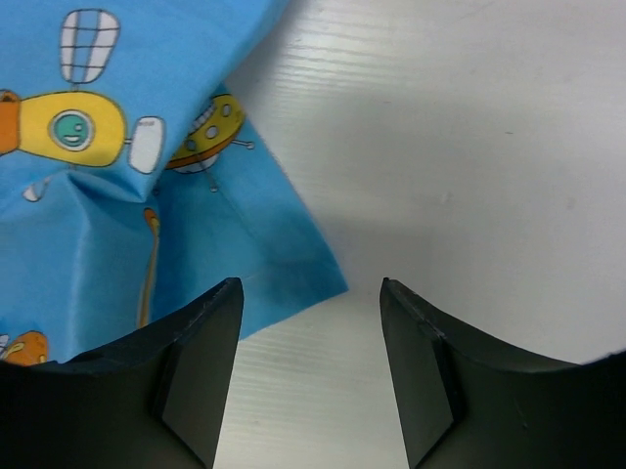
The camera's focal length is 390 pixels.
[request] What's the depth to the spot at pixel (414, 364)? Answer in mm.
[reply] Approx. 97 mm
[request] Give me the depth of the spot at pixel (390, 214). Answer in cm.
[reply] Approx. 16.5 cm
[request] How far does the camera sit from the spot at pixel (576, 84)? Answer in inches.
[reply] Approx. 5.8 in
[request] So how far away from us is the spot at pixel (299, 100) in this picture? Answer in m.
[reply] Approx. 0.152 m
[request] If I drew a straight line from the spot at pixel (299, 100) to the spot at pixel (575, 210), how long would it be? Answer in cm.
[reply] Approx. 12.5 cm
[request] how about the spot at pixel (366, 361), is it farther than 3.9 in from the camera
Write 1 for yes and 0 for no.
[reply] 1
